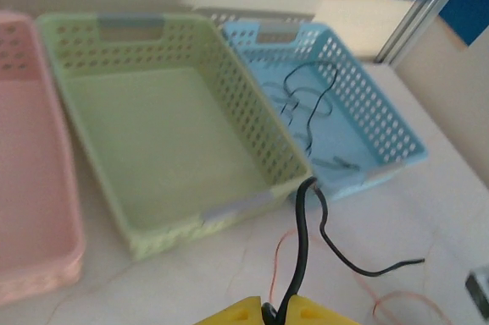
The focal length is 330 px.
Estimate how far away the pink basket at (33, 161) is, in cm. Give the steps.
Real span ≈ 23.8 cm
Edge pixels: (42, 50), (42, 293)
Span in pixels = 293 - 50 = 243 px
Distance = focal length × real span / span in pixels = 330 × 23.8 / 243 = 32.3 cm
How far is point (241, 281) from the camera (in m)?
0.368
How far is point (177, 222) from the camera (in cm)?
29.1
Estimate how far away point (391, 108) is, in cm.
51.0
